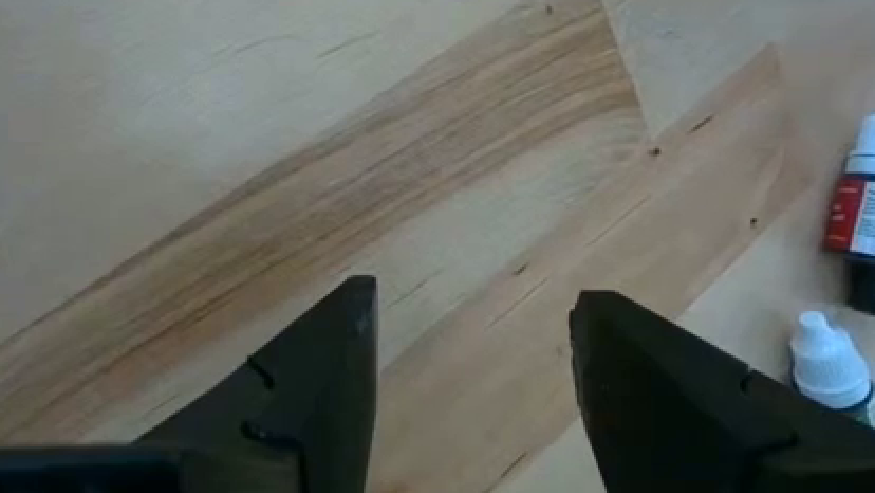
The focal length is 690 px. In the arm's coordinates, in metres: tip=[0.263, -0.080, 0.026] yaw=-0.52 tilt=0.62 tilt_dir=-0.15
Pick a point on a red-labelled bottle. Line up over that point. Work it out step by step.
Red-labelled bottle: pixel (871, 212)
Going straight down, the gripper lands at: (408, 280)
Gap right in the image ≈ 0.131 m
Gap up in the image ≈ 0.004 m
Image right, in the arm's axes = (cos(yaw), sin(yaw)) = (cos(-0.52), sin(-0.52)) = (0.868, -0.497)
Image up, in the arm's axes = (-sin(yaw), cos(yaw)) = (0.497, 0.868)
Move = gap right · image right + gap up · image up = 0.131 · (0.868, -0.497) + 0.004 · (0.497, 0.868) = (0.116, -0.062) m
New position = tip + move = (0.263, -0.080) + (0.116, -0.062) = (0.379, -0.142) m
Length of the move = √(0.116² + (-0.062)²) = 0.132 m
Lined up to begin with (within 0.02 m)? 0.132 ≥ 0.02, so no
